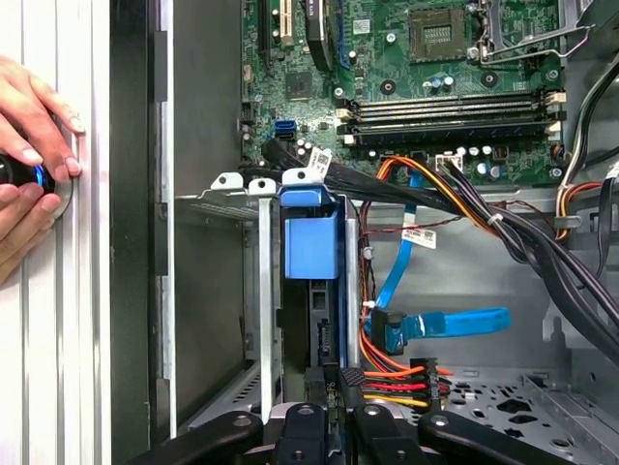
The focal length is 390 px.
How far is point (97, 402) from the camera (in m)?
0.36
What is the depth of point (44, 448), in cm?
36.6
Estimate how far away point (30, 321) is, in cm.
37.4
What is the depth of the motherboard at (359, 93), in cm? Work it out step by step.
True size ≈ 23.9 cm
Opposite edges: (243, 93), (563, 93)
Size in pixels = 563 - 243 = 320 px
Distance from the camera = focal length · true size / size in pixels = 390 · 23.9 / 320 = 29.1 cm
